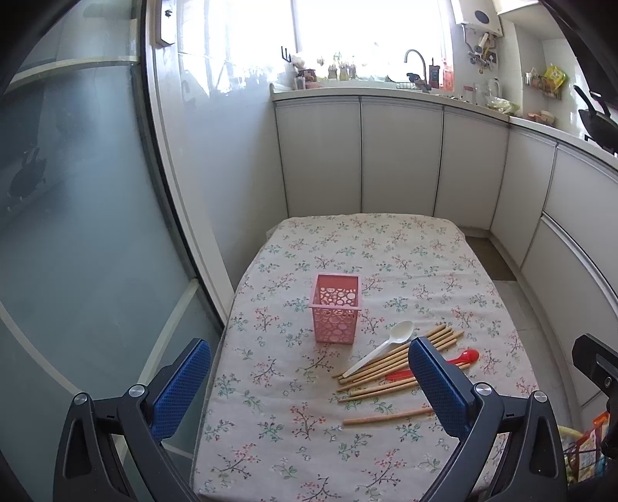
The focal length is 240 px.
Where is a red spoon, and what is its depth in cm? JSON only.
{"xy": [468, 356], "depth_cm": 34.3}
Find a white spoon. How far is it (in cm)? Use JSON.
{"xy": [400, 333], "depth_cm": 40.0}
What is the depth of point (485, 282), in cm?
48.5
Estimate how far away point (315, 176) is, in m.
1.149
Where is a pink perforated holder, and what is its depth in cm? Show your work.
Position in the image: (335, 295)
Edges: (333, 342), (336, 273)
Size in pixels = √((336 − 333)² + (342 − 273)²) = 69 px
Physical size ≈ 12.0 cm
Depth = focal length × physical size / size in pixels = 240 × 12.0 / 69 = 41.7 cm
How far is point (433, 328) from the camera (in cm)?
40.8
